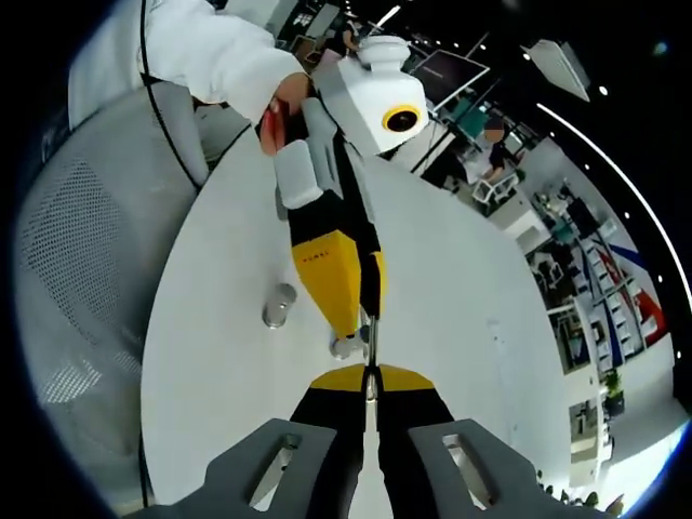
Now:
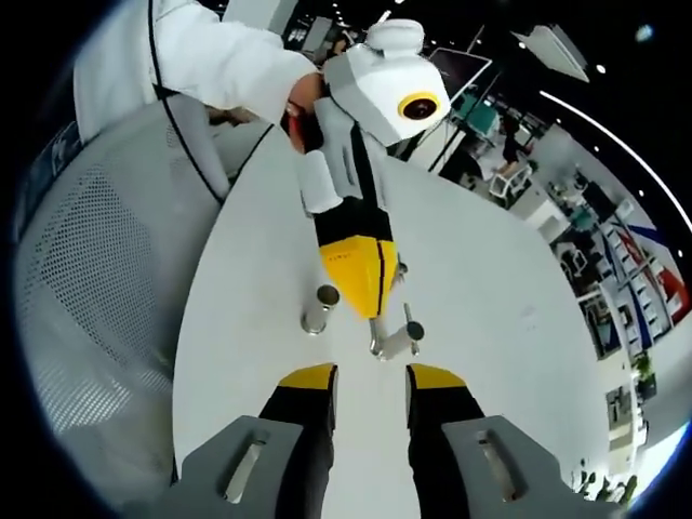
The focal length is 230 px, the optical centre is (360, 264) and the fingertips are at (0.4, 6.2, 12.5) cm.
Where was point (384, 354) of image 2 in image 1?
[340, 352]
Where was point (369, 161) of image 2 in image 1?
[350, 162]
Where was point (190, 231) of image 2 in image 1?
[166, 216]
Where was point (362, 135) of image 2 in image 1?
[345, 140]
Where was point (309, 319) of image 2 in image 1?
[270, 313]
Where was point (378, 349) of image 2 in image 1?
[337, 348]
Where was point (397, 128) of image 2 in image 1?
[378, 139]
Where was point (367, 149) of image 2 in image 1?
[348, 153]
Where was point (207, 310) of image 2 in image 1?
[176, 297]
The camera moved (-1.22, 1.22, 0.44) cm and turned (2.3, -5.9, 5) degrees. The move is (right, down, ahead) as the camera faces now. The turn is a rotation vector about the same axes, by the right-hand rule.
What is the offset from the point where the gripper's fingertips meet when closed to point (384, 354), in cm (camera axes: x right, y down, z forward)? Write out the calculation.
Same point in image 1: (340, 352)
Lens distortion: too large to triangulate
Depth ~ 22.6 cm
Right of the camera ~ 2.5 cm
Down from the camera ~ 9.3 cm
From the fingertips = (right, down, depth) - fingertips = (2.5, 9.3, 22.6) - (0.4, 6.2, 12.5) = (2.1, 3.1, 10.1) cm
Between the fingers? no
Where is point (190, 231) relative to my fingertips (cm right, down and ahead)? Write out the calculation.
Same point in image 1: (166, 216)
Lens distortion: too large to triangulate
Depth ~ 23.3 cm
Right of the camera ~ -21.7 cm
Down from the camera ~ -4.2 cm
From the fingertips = (right, down, depth) - fingertips = (-21.7, -4.2, 23.3) - (0.4, 6.2, 12.5) = (-22.1, -10.4, 10.8) cm
Between the fingers? no
